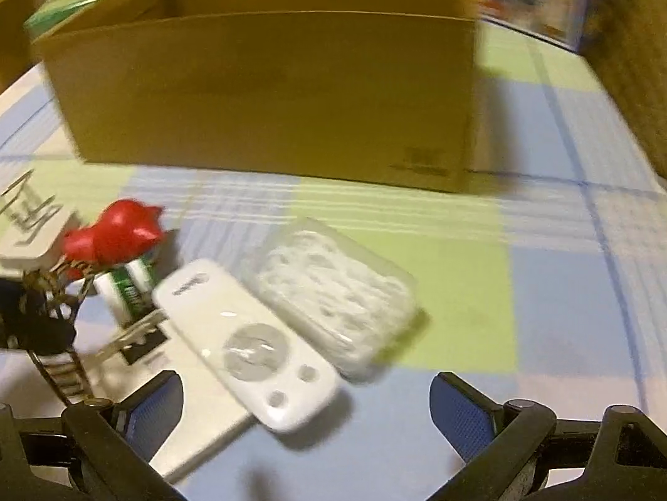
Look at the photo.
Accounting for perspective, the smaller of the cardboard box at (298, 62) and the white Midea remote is the white Midea remote.
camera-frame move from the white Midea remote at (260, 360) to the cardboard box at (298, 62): 16 mm to the right, 169 mm up and 59 mm forward
